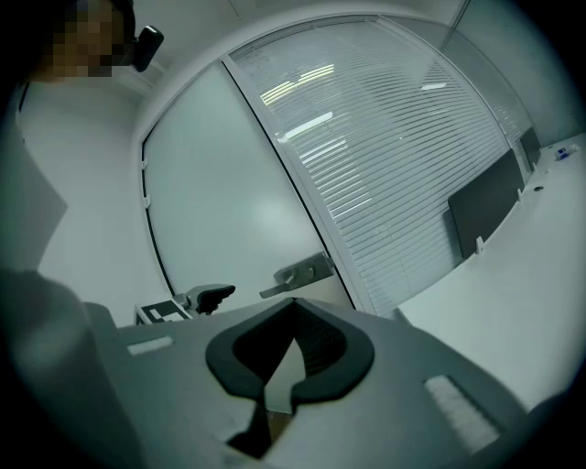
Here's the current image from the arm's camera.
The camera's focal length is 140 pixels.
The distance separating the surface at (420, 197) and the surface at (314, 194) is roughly 361 millimeters.
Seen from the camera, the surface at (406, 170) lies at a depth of 361 millimeters.
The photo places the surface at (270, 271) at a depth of 479 millimeters.
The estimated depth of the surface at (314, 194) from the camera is 412 millimeters.
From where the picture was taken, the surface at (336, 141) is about 399 millimeters away.
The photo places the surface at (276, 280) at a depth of 472 millimeters.
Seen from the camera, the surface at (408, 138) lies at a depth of 345 millimeters.
